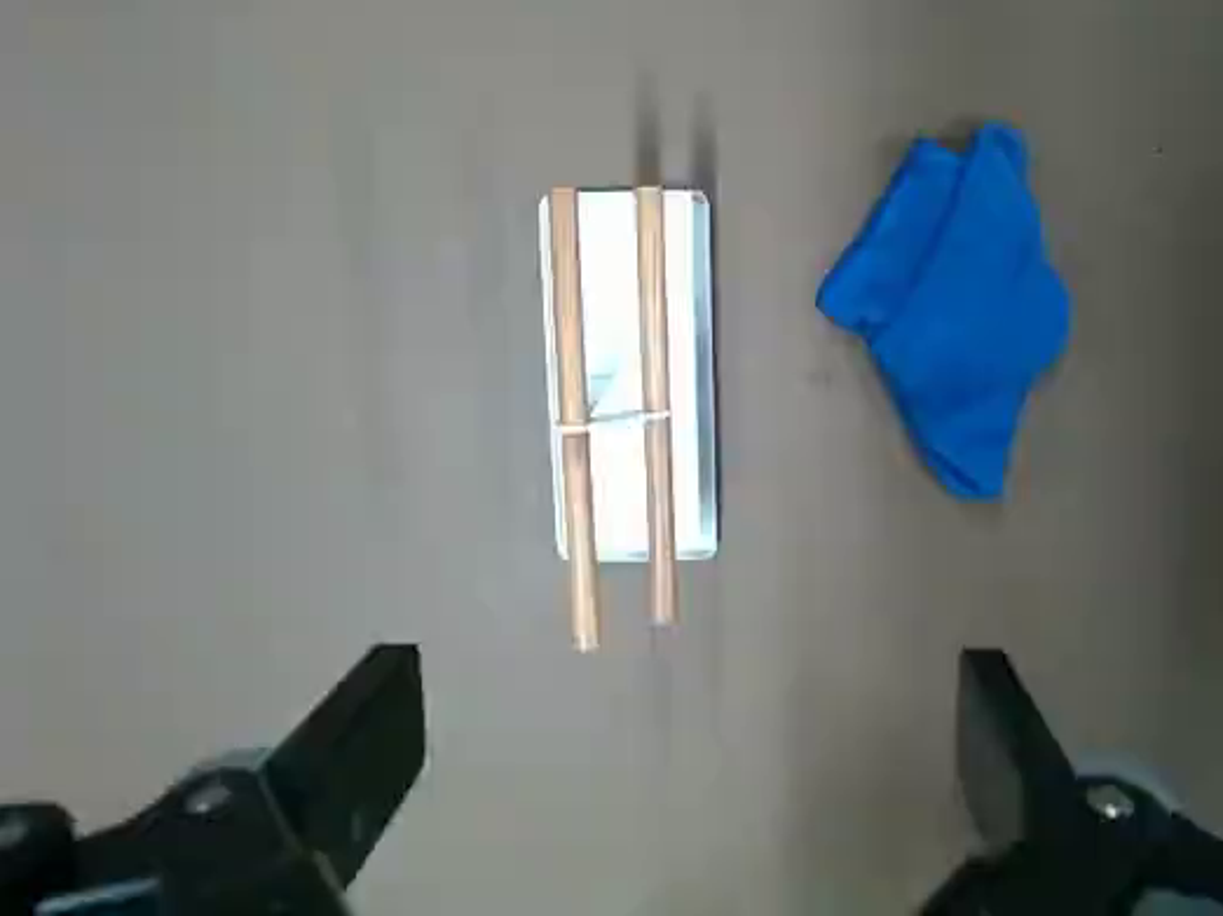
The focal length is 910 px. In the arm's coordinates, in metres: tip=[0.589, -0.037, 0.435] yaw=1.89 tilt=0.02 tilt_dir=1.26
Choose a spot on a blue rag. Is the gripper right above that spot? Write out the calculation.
Blue rag: at (945, 284)
Where the gripper would land: (733, 352)
Error right in the image ≈ 0.133 m
Error up in the image ≈ 0.043 m
Image right, in the arm's axes = (cos(yaw), sin(yaw)) = (cos(1.89), sin(1.89)) = (-0.314, 0.949)
Image up, in the arm's axes = (-sin(yaw), cos(yaw)) = (-0.949, -0.314)
Move = error right × image right + error up × image up = 0.133 × (-0.314, 0.949) + 0.043 × (-0.949, -0.314) = (-0.083, 0.113) m
Goal = tip + move = (0.589, -0.037) + (-0.083, 0.113) = (0.506, 0.076) m
Distance to move = √((-0.083)² + 0.113²) = 0.140 m
Lined up (within 0.02 m)? 0.140 ≥ 0.02, so no
